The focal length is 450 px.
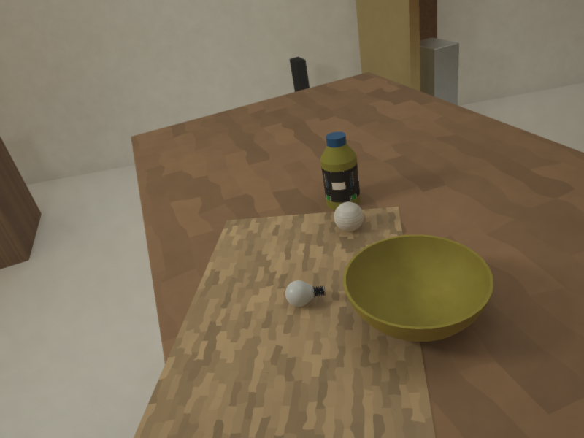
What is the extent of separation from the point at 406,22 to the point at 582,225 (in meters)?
2.194

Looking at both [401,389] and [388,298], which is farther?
[388,298]

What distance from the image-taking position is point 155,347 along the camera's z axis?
5.982 ft

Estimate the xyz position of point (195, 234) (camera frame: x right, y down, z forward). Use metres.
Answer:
(-0.156, 0.025, 0.730)

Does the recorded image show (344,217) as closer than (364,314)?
No

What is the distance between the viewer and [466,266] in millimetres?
507

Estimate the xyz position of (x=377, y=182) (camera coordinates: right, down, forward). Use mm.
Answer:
(147, -62, 776)

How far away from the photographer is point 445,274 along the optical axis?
1.727ft

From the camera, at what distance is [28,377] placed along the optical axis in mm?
1795

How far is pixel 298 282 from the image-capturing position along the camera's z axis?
537 mm

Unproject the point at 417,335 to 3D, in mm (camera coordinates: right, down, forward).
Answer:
(118, 109, 426)

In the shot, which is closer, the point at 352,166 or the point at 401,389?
the point at 401,389

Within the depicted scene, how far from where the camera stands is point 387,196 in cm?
73.4

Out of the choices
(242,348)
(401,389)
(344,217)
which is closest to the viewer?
(401,389)

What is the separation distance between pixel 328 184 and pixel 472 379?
0.362m

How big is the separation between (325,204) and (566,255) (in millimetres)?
346

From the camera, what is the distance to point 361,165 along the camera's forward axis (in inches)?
33.16

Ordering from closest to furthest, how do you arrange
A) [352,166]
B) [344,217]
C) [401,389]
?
1. [401,389]
2. [344,217]
3. [352,166]

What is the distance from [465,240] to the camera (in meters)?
0.604

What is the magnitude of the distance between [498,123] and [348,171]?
16.11 inches

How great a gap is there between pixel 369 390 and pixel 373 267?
0.153 m

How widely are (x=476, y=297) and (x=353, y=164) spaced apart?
28.4 cm

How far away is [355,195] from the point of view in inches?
28.04
